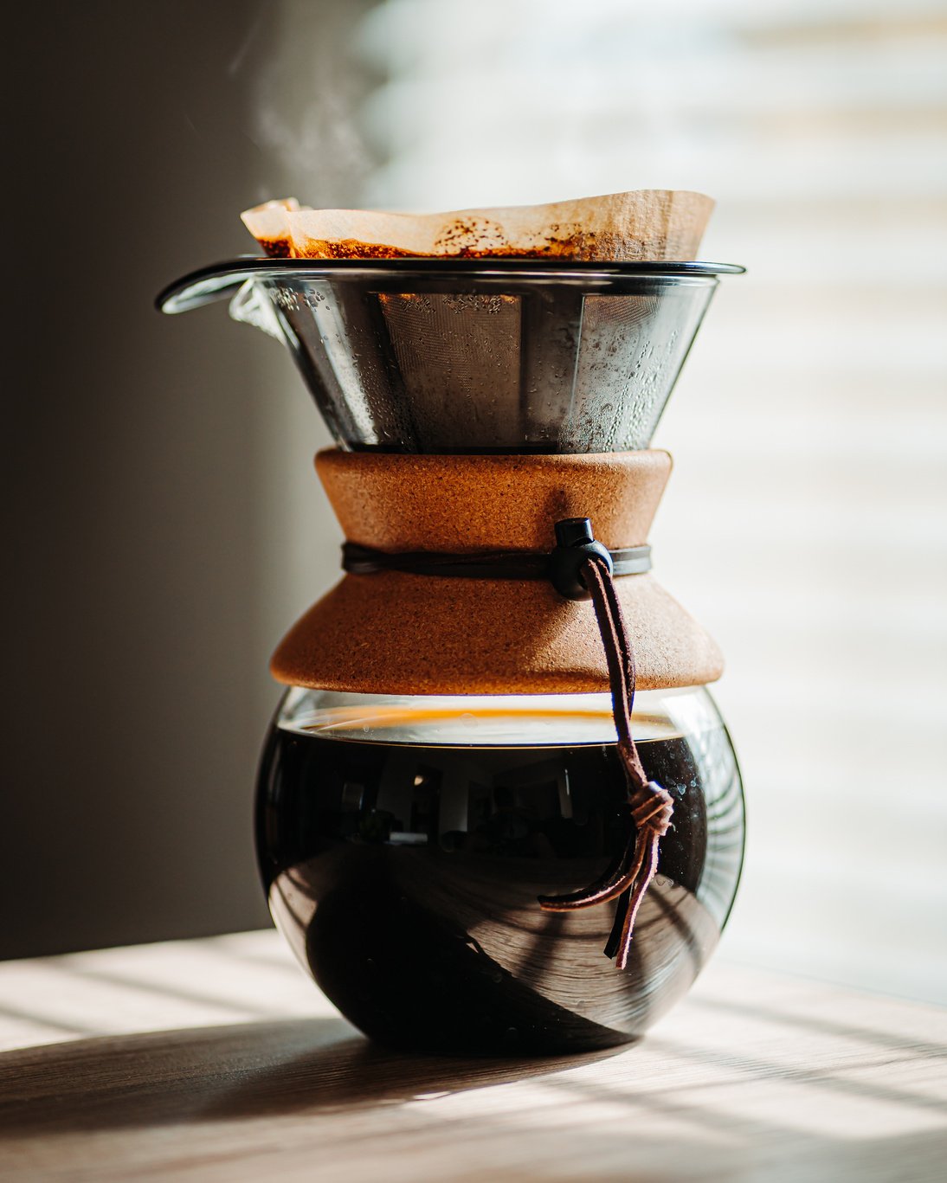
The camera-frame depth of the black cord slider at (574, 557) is 57 centimeters.
